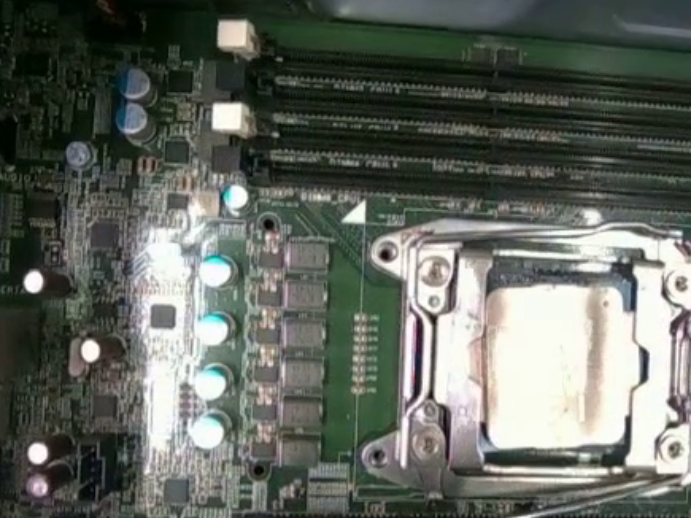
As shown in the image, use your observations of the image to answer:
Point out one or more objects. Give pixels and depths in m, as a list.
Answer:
- motherboard [318,102]: 0.178 m
- cpu [558,367]: 0.167 m

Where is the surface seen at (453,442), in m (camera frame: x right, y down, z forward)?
(0.029, 0.050, 0.166)

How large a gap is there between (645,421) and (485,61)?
0.112 meters

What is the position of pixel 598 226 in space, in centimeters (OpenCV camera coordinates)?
(7.2, -0.9, 17.4)

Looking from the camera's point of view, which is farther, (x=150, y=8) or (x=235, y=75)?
(x=150, y=8)

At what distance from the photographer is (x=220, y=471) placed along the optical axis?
6.75 inches

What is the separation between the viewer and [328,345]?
17.5 cm

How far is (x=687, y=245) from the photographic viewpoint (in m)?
0.175

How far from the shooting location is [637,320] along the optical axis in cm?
16.9

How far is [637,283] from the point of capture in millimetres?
171

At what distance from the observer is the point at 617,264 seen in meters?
0.173

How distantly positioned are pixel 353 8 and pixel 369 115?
0.100ft

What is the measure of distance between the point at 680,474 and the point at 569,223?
79mm

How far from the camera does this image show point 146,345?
17.4 centimetres

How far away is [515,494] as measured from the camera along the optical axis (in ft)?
0.561

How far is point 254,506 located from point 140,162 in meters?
0.099
